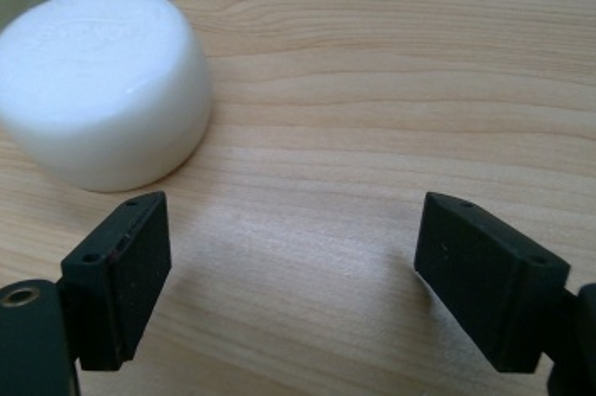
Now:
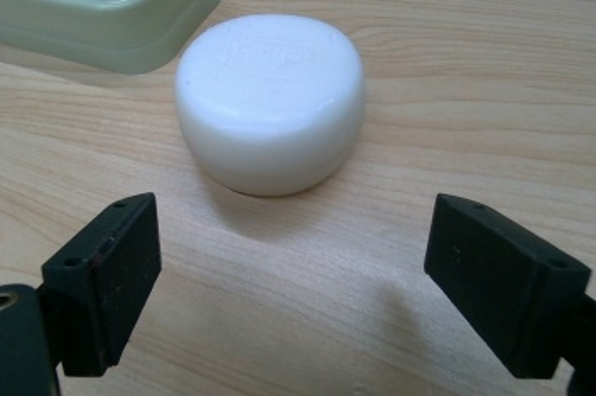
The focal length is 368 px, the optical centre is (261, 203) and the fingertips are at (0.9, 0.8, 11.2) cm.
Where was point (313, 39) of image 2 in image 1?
[138, 14]
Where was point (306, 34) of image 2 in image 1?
[131, 9]
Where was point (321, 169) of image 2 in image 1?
[160, 157]
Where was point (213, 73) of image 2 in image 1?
[22, 59]
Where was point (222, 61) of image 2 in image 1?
[34, 45]
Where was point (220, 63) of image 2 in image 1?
[32, 47]
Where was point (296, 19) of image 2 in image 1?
out of view
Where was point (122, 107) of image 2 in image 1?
out of view
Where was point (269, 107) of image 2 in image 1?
[77, 93]
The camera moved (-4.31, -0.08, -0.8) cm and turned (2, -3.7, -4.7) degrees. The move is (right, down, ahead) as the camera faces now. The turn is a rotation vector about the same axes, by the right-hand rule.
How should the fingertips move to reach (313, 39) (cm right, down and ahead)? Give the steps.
Match in image 1: (138, 14)
Lens distortion: small
Corrected for the turn = (138, 14) rotated by (-2, 3.7, 4.7) degrees = (180, 25)
Shift in x = 180 - 313 = -133 px
Pixels from centre = 180 - 261 = -81 px
Depth = (focal length * move right - pixels from centre * move ahead) / shift = (368 * (-4.31) - (-81) * (-0.8)) / (-133) = (-1586.08 - 64.8) / (-133) = -1650.88 / (-133) = 12.4 cm
Right of the camera = (x - centre x) * depth / focal length = (313 - 261) * 12.4 / 368 = 1.8 cm
Down from the camera = (y - centre y) * depth / focal length = (39 - 203) * 12.4 / 368 = -5.5 cm
From the fingertips = (right, down, depth) - fingertips = (1.8, -5.5, 12.4) - (0.9, 0.8, 11.2) = (0.9, -6.3, 1.2) cm
Between the fingers? no
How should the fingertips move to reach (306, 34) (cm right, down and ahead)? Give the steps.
Match in image 1: (131, 9)
Lens distortion: small
Corrected for the turn = (131, 9) rotated by (-2, 3.7, 4.7) degrees = (174, 20)
Shift in x = 174 - 306 = -132 px
Pixels from centre = 174 - 261 = -87 px
Depth = (focal length * move right - pixels from centre * move ahead) / shift = (368 * (-4.31) - (-87) * (-0.8)) / (-132) = (-1586.08 - 69.6) / (-132) = -1655.68 / (-132) = 12.5 cm
Right of the camera = (x - centre x) * depth / focal length = (306 - 261) * 12.5 / 368 = 1.5 cm
Down from the camera = (y - centre y) * depth / focal length = (34 - 203) * 12.5 / 368 = -5.7 cm
From the fingertips = (right, down, depth) - fingertips = (1.5, -5.7, 12.5) - (0.9, 0.8, 11.2) = (0.6, -6.5, 1.3) cm
Between the fingers? no
